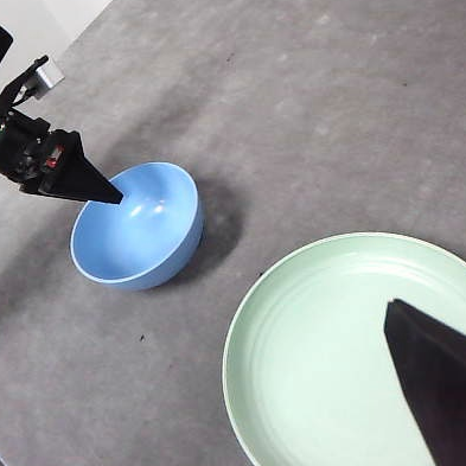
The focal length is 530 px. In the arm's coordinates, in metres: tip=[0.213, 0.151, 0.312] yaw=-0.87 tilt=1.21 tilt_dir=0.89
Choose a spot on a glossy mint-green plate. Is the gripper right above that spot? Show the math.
Glossy mint-green plate: pixel (317, 407)
Where the gripper would land: below the picture
Gap right in the picture ~ -0.038 m
Gap up in the picture ~ 0.093 m
Picture right, in the arm's axes = (cos(yaw), sin(yaw)) = (cos(-0.87), sin(-0.87)) = (0.645, -0.764)
Picture up, in the arm's axes = (-sin(yaw), cos(yaw)) = (0.764, 0.645)
Move = gap right * picture right + gap up * picture up = -0.038 * (0.645, -0.764) + 0.093 * (0.764, 0.645) = (0.047, 0.089) m
Goal = tip + move = (0.213, 0.151) + (0.047, 0.089) = (0.260, 0.240) m
Length of the move = sqrt(0.047**2 + 0.089**2) = 0.101 m
Lined up (within 0.02 m)? 0.101 >= 0.02, so no
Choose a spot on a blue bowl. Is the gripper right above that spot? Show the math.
Blue bowl: pixel (129, 244)
Where the gripper would land: below the picture
Gap right in the picture ~ -0.191 m
Gap up in the picture ~ 0.273 m
Picture right, in the arm's axes = (cos(yaw), sin(yaw)) = (cos(-0.87), sin(-0.87)) = (0.645, -0.764)
Picture up, in the arm's axes = (-sin(yaw), cos(yaw)) = (0.764, 0.645)
Move = gap right * picture right + gap up * picture up = -0.191 * (0.645, -0.764) + 0.273 * (0.764, 0.645) = (0.085, 0.322) m
Goal = tip + move = (0.213, 0.151) + (0.085, 0.322) = (0.298, 0.473) m
Length of the move = sqrt(0.085**2 + 0.322**2) = 0.333 m
Lined up (within 0.02 m)? 0.333 >= 0.02, so no
